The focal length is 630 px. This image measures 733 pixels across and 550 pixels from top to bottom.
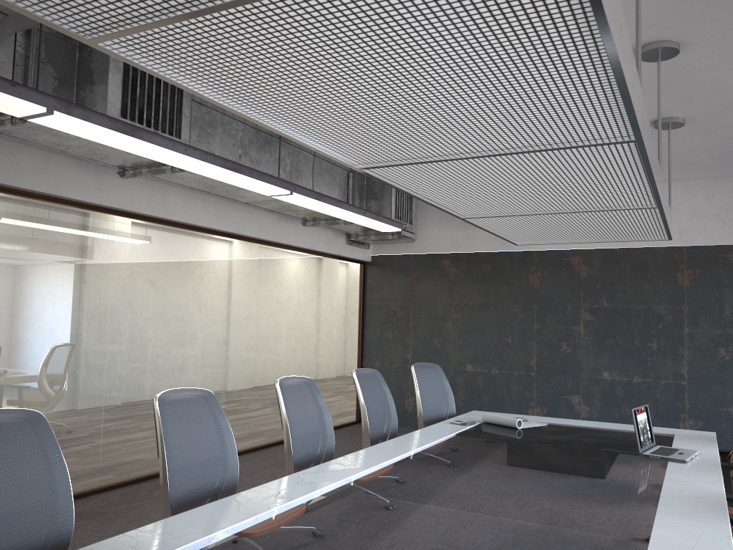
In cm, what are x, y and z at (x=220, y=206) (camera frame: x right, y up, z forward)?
(-154, 72, 666)

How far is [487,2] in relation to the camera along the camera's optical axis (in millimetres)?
1588

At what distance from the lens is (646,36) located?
401cm

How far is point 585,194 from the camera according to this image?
3831mm

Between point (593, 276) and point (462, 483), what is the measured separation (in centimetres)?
578

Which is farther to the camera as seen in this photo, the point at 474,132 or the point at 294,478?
the point at 294,478

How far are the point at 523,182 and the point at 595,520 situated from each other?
1820 mm

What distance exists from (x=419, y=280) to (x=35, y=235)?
552cm

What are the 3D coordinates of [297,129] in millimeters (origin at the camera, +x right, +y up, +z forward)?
(-292, 615, 2679)

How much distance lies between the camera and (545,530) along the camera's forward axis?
239cm

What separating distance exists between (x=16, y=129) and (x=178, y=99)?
3.38 feet

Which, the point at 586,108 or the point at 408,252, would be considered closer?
the point at 586,108

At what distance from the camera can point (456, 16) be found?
5.46 feet

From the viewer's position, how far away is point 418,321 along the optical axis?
9.27m

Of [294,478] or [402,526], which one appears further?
[294,478]

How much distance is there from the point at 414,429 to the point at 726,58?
6313 mm

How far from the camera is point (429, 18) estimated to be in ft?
5.51

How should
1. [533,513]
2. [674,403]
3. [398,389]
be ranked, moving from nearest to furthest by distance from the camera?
[533,513] → [674,403] → [398,389]

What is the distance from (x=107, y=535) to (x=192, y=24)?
3.85 metres

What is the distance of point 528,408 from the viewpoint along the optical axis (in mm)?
8441

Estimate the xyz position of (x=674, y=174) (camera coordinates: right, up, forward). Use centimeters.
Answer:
(364, 119, 751)

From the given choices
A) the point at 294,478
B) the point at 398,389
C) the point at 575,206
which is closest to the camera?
the point at 294,478

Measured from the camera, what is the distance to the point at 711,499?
288cm
